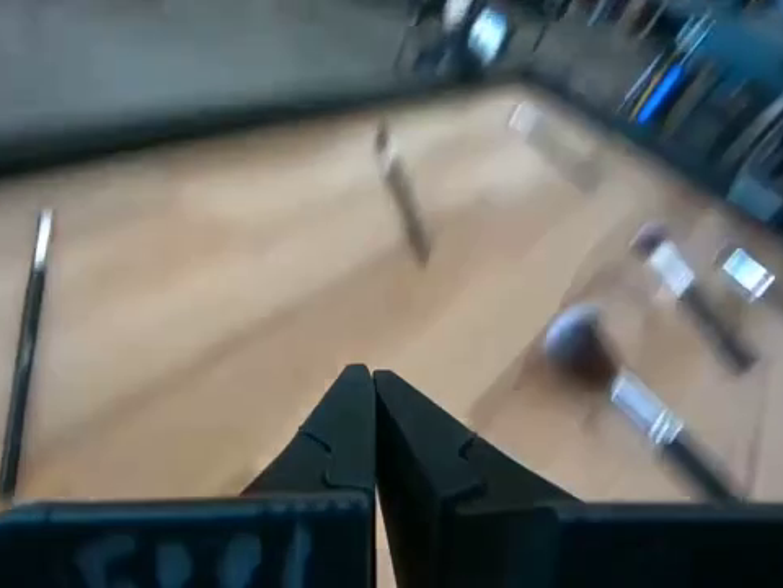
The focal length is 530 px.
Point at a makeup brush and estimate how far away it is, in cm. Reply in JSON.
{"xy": [653, 245], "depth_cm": 39.1}
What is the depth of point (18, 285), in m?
0.203
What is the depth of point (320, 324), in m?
0.238
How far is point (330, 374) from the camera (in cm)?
22.1
